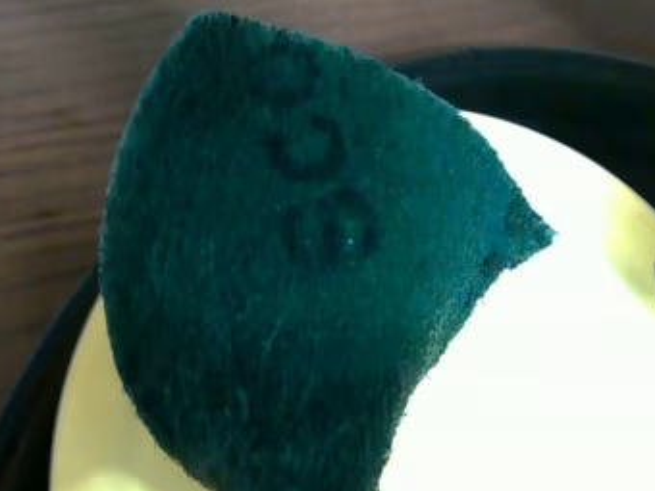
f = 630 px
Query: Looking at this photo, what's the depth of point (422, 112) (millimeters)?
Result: It's roughly 74 millimeters from the lens.
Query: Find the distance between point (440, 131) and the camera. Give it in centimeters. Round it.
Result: Approximately 7 centimeters.
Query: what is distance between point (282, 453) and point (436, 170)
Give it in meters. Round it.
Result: It comes to 0.04 meters.
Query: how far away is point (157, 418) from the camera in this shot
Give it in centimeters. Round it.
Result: The camera is 7 centimeters from point (157, 418).
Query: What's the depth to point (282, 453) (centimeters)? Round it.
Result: Somewhere near 7 centimeters.
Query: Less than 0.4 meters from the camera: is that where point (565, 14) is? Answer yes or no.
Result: yes
